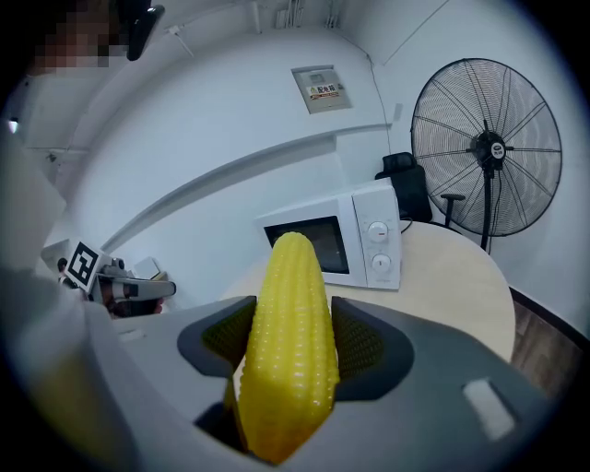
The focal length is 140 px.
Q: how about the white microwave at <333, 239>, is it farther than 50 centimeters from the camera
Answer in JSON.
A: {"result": false}
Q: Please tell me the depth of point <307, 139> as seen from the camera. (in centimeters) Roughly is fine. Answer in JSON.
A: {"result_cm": 114}
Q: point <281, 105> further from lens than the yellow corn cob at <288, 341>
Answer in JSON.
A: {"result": true}
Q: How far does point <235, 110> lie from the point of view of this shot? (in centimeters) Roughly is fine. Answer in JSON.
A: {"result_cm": 95}
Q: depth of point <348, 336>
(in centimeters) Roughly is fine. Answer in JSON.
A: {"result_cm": 6}
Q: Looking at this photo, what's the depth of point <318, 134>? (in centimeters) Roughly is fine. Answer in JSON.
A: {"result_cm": 107}
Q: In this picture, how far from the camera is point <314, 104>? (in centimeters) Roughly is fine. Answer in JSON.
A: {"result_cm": 101}
